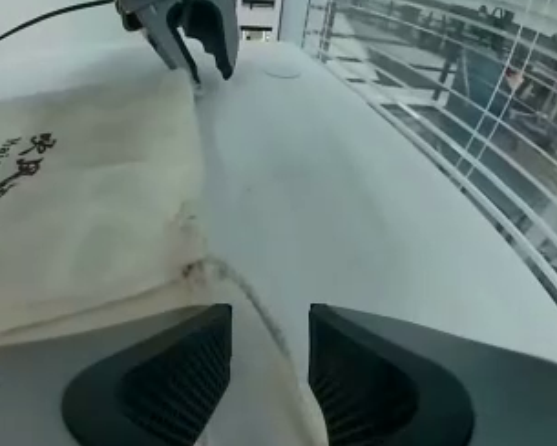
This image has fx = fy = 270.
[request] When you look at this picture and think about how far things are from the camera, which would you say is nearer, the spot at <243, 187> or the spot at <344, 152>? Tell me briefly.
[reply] The spot at <243, 187>, by the look of it.
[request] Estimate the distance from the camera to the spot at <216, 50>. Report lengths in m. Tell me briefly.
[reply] 0.267 metres, roughly.
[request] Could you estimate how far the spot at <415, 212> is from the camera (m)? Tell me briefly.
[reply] About 0.209 metres.
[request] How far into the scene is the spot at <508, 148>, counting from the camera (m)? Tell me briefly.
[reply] About 0.186 metres.
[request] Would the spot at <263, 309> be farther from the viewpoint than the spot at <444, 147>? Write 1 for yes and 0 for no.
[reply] 0
